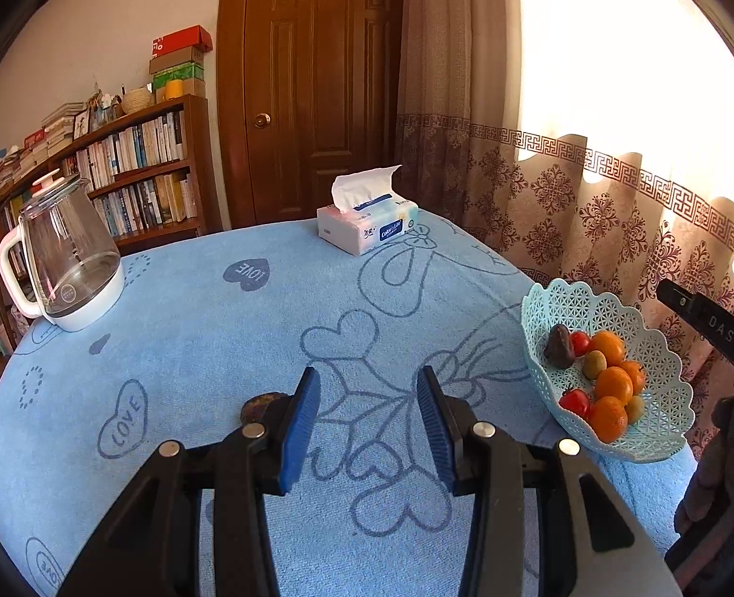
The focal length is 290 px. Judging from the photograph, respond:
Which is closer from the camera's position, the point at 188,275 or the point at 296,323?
the point at 296,323

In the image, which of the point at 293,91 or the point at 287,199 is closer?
the point at 293,91

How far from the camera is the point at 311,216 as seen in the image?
1362 mm

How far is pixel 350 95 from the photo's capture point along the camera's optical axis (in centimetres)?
108.7

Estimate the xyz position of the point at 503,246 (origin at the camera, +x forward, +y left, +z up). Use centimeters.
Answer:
(79.4, -40.5, 15.5)

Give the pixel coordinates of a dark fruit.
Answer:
(259,408)

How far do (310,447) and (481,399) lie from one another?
0.14 m

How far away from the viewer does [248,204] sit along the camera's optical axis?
1258 millimetres

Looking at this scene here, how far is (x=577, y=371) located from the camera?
0.23m

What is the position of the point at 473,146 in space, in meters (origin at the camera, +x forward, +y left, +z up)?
(0.890, -0.376, 0.540)

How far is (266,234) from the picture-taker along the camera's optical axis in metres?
0.43

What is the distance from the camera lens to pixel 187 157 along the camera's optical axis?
0.88m

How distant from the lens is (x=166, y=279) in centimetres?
33.3

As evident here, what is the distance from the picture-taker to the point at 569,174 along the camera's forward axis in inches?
23.79

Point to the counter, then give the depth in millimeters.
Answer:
(205, 328), 267 millimeters

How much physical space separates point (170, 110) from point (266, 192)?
61.2 centimetres

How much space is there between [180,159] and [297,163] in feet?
1.75

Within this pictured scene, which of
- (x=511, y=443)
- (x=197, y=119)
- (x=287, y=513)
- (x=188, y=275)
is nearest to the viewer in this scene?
(x=511, y=443)

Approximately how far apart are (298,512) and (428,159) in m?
1.05
